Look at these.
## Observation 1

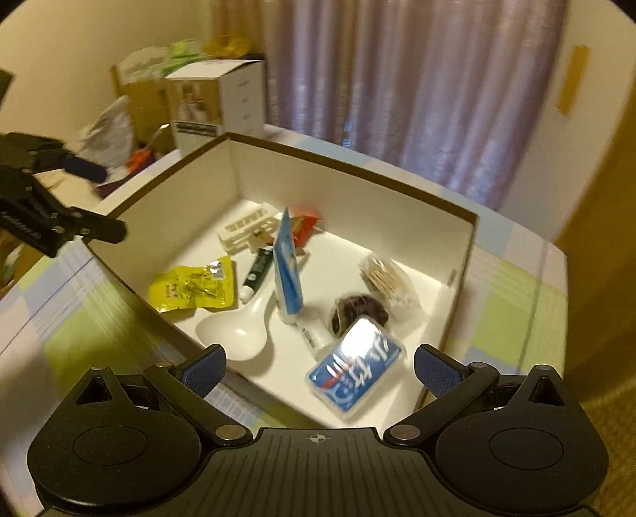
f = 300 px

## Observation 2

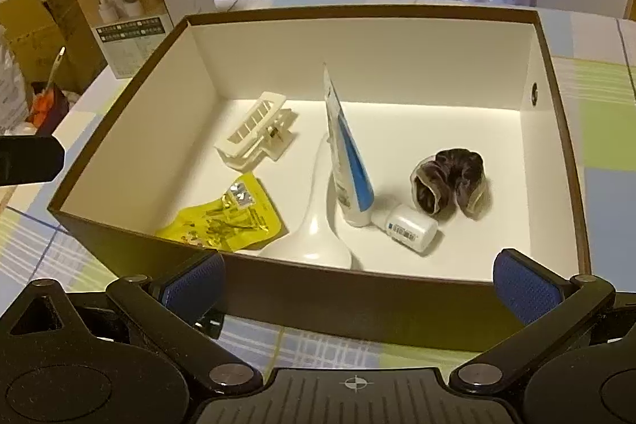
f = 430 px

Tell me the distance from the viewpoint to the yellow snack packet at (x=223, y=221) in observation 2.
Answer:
Maybe 34.2 centimetres.
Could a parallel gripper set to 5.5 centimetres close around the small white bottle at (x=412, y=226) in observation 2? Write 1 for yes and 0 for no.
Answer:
1
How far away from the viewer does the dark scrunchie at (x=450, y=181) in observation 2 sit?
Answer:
33.8 centimetres, roughly.
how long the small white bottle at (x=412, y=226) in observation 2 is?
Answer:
Roughly 5.0 centimetres.
